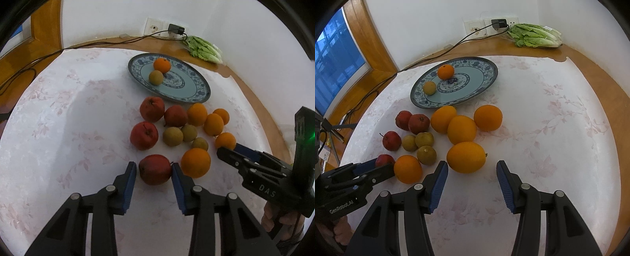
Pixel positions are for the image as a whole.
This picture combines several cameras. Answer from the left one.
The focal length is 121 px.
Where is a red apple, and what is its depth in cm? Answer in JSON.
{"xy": [155, 169], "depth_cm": 10.3}
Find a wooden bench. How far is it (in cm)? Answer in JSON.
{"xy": [246, 87], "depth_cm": 44.2}
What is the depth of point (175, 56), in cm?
33.1
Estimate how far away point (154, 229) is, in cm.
9.8
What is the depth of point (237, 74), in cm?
48.9
